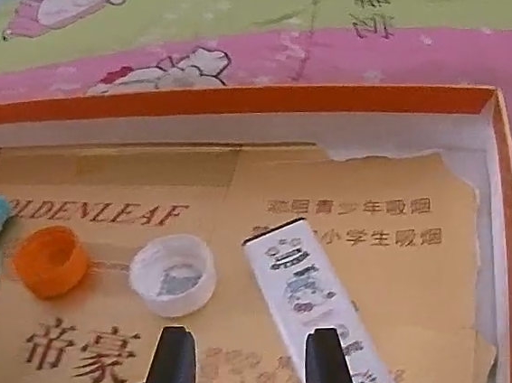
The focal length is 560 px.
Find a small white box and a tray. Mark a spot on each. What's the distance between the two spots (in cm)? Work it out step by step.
Small white box: at (317, 297), depth ≈ 17.9 cm
Tray: at (505, 214), depth ≈ 17.4 cm
Offset in the image plane ≈ 6.9 cm
Depth offset = 17.9 − 17.4 = 0.5 cm
Distance = √(offset in the image plane² + depth offset²) = √(6.9² + 0.5²) = 6.9 cm
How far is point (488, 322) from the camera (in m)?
0.17
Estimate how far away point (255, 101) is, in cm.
23.5
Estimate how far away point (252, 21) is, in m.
0.33
